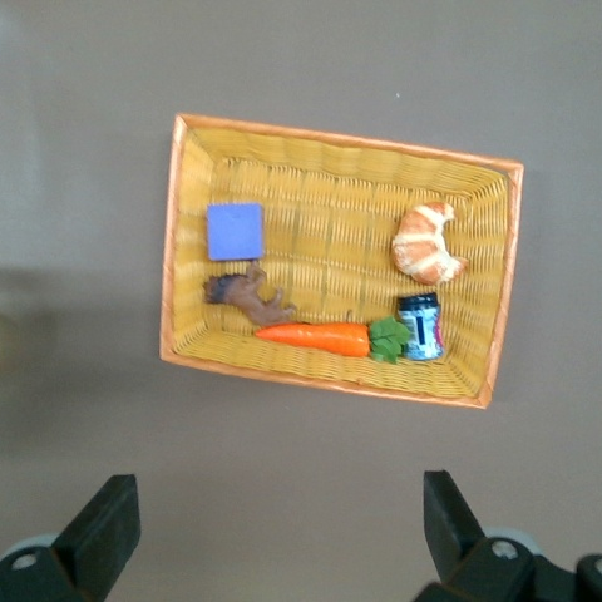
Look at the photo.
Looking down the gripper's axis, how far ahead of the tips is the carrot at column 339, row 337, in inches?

16.5 in

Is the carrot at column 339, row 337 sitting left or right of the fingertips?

Right

